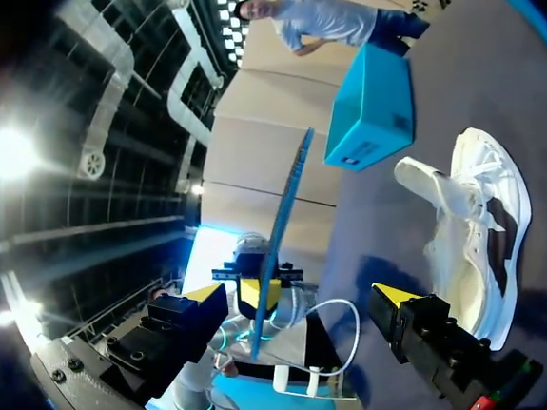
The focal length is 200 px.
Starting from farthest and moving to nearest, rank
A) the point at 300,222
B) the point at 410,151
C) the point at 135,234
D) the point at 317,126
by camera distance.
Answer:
1. the point at 135,234
2. the point at 300,222
3. the point at 317,126
4. the point at 410,151

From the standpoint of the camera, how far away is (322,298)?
2.782ft

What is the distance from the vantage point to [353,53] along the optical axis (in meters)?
1.704

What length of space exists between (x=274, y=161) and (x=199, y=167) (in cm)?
492.7

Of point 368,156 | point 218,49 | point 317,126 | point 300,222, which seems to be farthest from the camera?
point 218,49

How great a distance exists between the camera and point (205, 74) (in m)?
4.784

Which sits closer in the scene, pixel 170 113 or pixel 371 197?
pixel 371 197

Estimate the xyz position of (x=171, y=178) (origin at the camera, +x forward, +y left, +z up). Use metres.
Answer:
(5.170, 2.918, 0.771)

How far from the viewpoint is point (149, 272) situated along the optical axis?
4822 millimetres

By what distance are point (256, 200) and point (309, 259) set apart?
0.834 m

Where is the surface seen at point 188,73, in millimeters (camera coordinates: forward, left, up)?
(4180, 2376, 3486)

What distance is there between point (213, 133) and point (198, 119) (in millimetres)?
4371

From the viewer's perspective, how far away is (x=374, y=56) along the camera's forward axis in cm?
37.7

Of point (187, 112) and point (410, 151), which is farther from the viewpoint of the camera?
point (187, 112)

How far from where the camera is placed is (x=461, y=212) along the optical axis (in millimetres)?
104

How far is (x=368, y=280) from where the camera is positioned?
46.4 cm

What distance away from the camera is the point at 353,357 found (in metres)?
0.399

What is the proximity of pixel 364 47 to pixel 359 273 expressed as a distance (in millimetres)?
670

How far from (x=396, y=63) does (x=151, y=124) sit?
5.037 meters

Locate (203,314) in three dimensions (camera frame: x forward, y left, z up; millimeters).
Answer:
(79, 34, -50)

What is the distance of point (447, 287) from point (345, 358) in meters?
0.471

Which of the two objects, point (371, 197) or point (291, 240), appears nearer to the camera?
point (371, 197)

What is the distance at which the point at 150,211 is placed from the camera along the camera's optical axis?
4.660 meters
